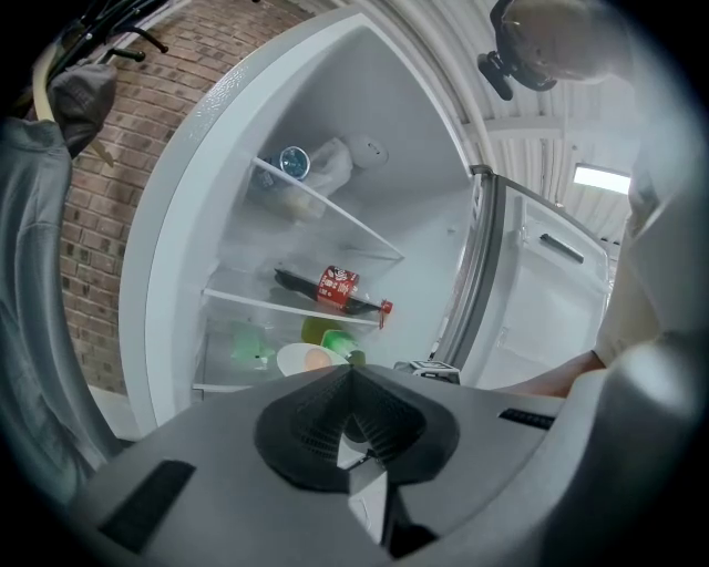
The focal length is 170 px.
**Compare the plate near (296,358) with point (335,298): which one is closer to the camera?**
the plate near (296,358)

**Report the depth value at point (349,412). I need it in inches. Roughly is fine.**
4 in

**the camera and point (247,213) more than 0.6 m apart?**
no

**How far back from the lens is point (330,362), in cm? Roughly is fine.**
29 cm

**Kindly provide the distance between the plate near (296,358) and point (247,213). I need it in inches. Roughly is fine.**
16 in

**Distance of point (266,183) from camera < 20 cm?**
no

